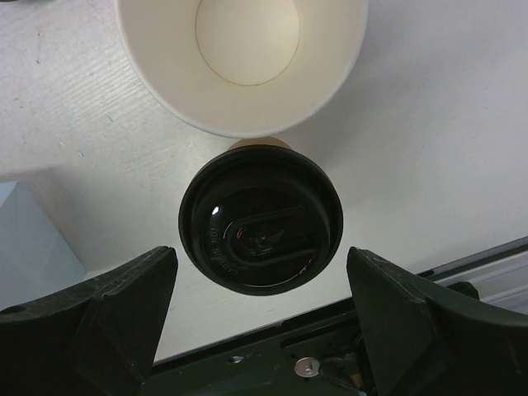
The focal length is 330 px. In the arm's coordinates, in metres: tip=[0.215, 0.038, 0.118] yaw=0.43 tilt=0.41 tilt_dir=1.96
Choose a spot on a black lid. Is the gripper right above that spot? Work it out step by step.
Black lid: pixel (261, 212)
Where the gripper would land: (255, 223)
Gap right in the picture ≈ 0.003 m
Gap up in the picture ≈ 0.005 m
Picture right, in the arm's axes = (cos(yaw), sin(yaw)) = (cos(0.43), sin(0.43)) = (0.909, 0.417)
Picture up, in the arm's axes = (-sin(yaw), cos(yaw)) = (-0.417, 0.909)
Move = gap right · picture right + gap up · picture up = 0.003 · (0.909, 0.417) + 0.005 · (-0.417, 0.909) = (0.001, 0.006) m
Goal = tip + move = (0.215, 0.038) + (0.001, 0.006) = (0.216, 0.044) m
Distance to move = √(0.001² + 0.006²) = 0.006 m
Lined up (within 0.02 m)? 0.006 < 0.02, so yes
